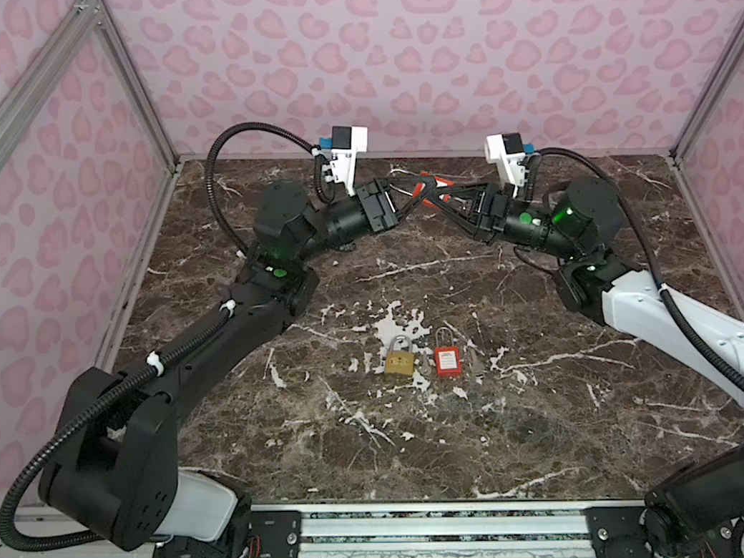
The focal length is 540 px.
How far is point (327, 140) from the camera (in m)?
0.684
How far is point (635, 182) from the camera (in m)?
1.184
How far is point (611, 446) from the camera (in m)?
0.830
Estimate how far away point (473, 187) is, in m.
0.680
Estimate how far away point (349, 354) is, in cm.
92.9
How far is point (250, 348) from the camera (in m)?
0.571
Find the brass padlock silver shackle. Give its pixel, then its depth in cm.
(399, 362), 90.2 cm
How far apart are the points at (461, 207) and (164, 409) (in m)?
0.413
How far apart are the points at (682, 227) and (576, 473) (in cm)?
55.8
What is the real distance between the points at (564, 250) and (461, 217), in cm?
13.5
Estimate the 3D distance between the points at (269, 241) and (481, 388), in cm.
48.8
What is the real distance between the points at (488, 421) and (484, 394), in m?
0.043
